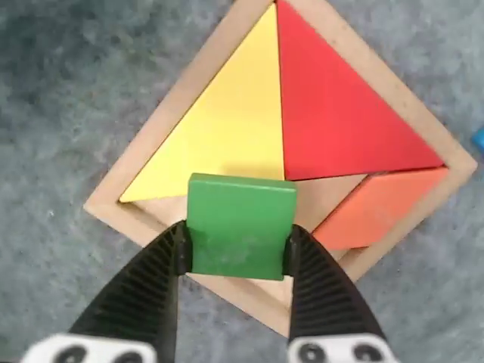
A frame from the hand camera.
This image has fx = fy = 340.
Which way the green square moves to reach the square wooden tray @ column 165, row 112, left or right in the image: left.
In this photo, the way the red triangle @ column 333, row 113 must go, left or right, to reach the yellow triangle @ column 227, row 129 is left.
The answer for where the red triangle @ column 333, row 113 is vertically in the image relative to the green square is up.
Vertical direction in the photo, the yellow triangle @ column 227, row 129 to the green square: down.
